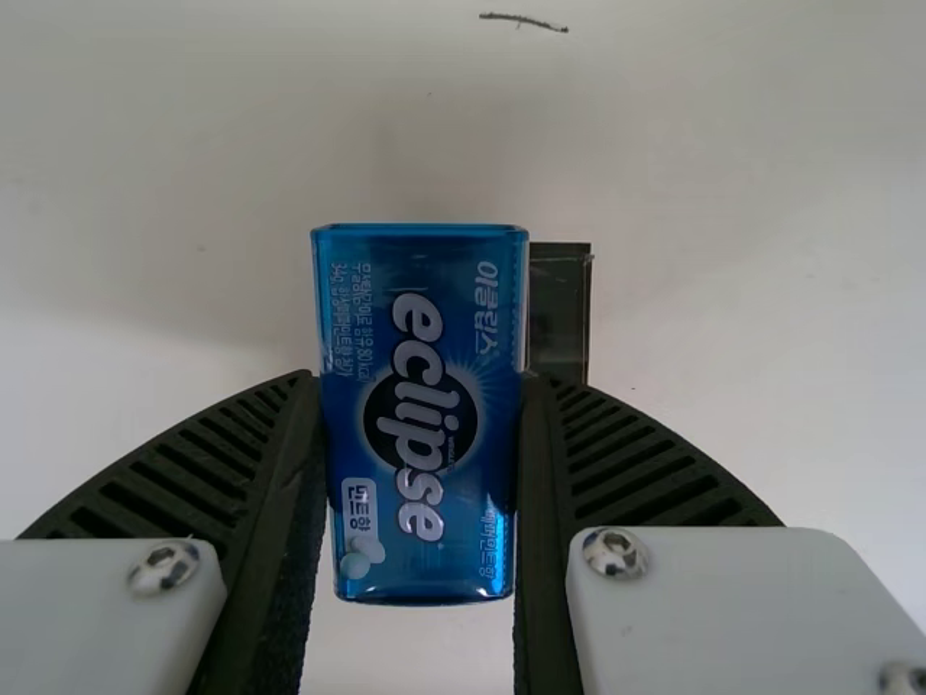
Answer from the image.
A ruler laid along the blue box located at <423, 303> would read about 7.6 centimetres.
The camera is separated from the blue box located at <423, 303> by 10.4 centimetres.
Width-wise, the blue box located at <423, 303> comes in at 3.8 centimetres.
